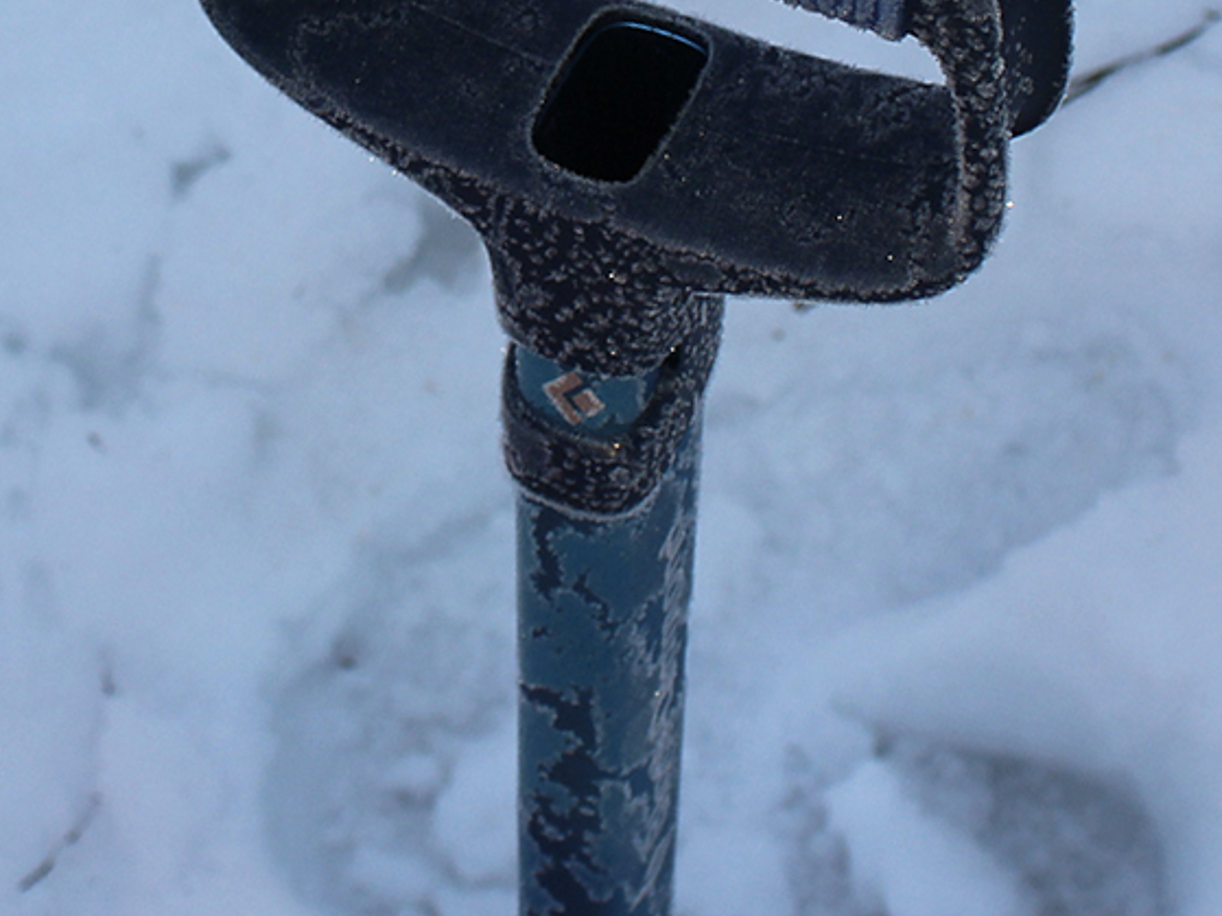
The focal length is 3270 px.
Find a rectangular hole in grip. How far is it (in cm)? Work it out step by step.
Pixel: (617, 99)
Edges: (558, 165), (676, 31)
Apparent size = √((676 − 558)² + (165 − 31)²) = 179 px
Real size ≈ 2.8 cm
Depth = focal length × real size ÷ apparent size = 3270 × 2.8 ÷ 179 = 51.2 cm
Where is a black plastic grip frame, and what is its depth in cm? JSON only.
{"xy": [527, 42], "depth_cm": 49.9}
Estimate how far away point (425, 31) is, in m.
0.499
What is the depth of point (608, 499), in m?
0.527
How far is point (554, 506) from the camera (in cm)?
53.5
